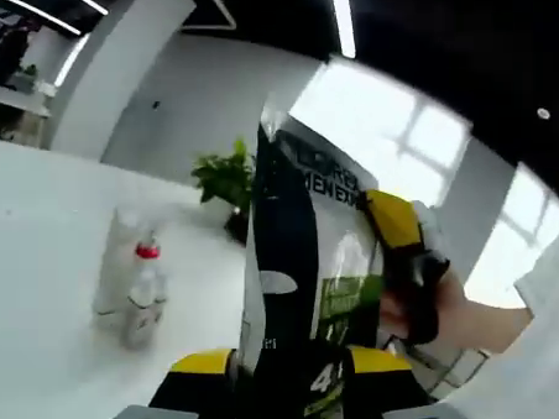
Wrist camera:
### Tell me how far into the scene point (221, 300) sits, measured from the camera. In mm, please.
555mm

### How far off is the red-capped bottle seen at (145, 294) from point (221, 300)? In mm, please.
308mm

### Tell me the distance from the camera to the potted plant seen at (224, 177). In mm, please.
1079mm

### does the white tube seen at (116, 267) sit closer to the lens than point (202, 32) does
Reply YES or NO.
YES

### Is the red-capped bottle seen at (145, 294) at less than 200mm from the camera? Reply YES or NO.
NO

